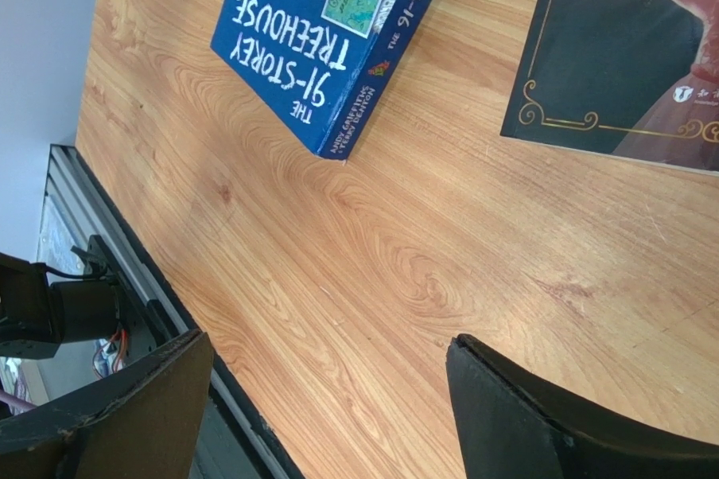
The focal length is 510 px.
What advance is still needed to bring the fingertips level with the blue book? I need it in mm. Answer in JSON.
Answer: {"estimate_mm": 188}
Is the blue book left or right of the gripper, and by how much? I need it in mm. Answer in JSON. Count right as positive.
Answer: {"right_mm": -7}
